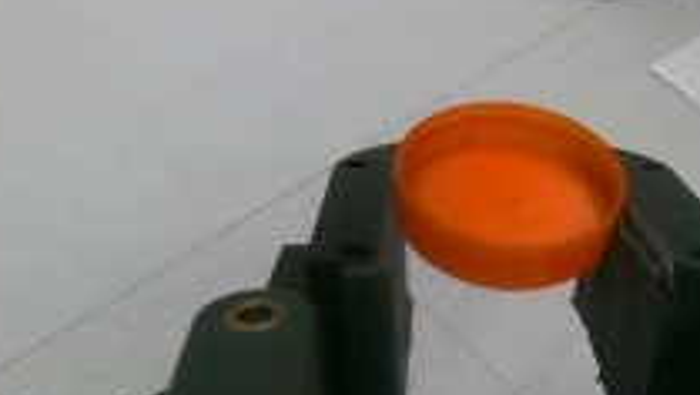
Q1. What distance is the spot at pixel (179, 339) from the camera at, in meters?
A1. Close to 0.162 meters.

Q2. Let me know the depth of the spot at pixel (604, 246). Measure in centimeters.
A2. It's 9.4 centimeters away.

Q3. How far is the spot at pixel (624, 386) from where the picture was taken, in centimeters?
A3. About 8.8 centimeters.

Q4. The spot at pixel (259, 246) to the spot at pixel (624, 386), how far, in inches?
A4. Roughly 4.2 inches.

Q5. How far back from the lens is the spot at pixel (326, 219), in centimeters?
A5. Estimated at 9.2 centimeters.

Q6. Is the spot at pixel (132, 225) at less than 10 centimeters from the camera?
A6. No

